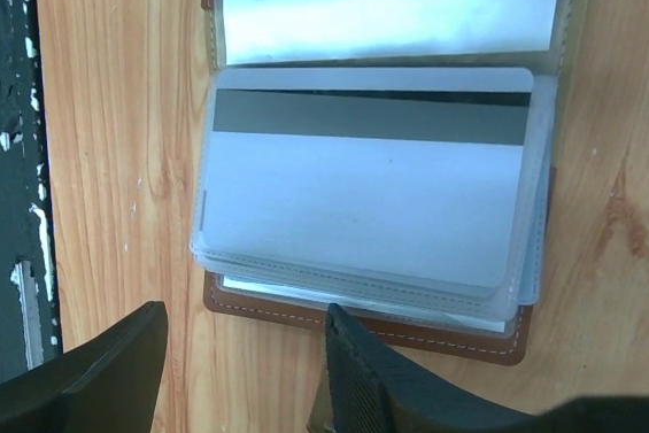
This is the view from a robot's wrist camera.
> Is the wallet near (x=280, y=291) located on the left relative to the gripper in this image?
no
